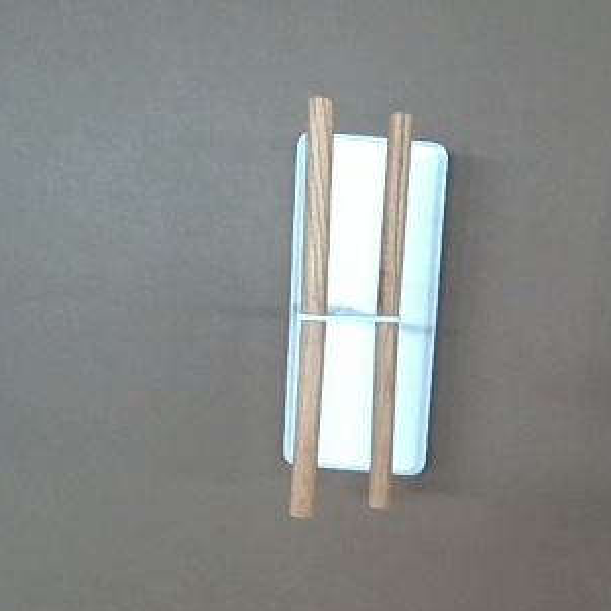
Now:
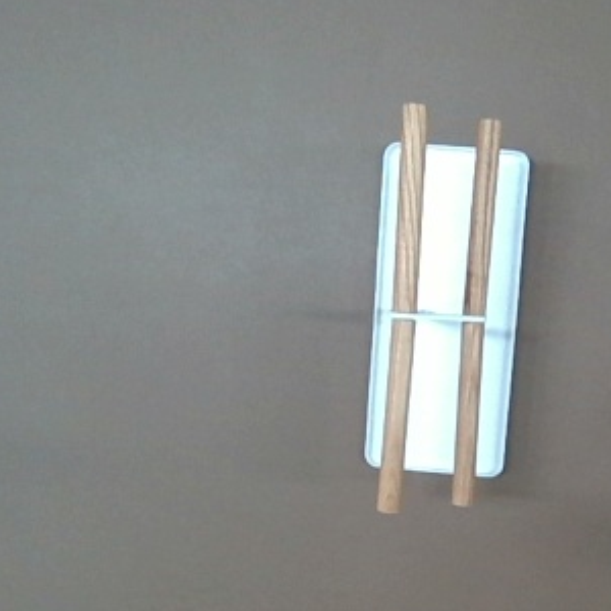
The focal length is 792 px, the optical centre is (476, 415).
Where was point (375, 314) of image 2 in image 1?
[291, 309]
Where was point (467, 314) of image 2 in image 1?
[380, 314]
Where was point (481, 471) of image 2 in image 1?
[400, 469]
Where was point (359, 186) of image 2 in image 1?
[272, 177]
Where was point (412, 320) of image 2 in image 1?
[322, 322]
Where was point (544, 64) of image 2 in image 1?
[462, 52]
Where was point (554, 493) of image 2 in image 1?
[477, 490]
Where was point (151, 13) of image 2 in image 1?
out of view
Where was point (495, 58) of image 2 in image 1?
[412, 45]
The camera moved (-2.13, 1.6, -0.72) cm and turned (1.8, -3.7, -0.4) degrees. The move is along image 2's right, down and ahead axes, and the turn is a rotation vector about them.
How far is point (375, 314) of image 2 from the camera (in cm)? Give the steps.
Match in image 1: (291, 309)
Lens distortion: small
Corrected for the turn = (291, 309) rotated by (-1.8, 3.7, 0.4) degrees = (345, 334)
Disparity in x = 345 - 375 = -30 px
Pixels from centre = 345 - 476 = -131 px
Depth = (focal length * move right - pixels from centre * move ahead) / disparity = (792 * (-2.13) - (-131) * (-0.72)) / (-30) = (-1686.96 - 94.32) / (-30) = -1781.28 / (-30) = 59.4 cm
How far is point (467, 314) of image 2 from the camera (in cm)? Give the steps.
Match in image 1: (380, 314)
Lens distortion: small
Corrected for the turn = (380, 314) rotated by (-1.8, 3.7, 0.4) degrees = (432, 339)
Disparity in x = 432 - 467 = -35 px
Pixels from centre = 432 - 476 = -44 px
Depth = (focal length * move right - pixels from centre * move ahead) / disparity = (792 * (-2.13) - (-44) * (-0.72)) / (-35) = (-1686.96 - 31.68) / (-35) = -1718.64 / (-35) = 49.1 cm
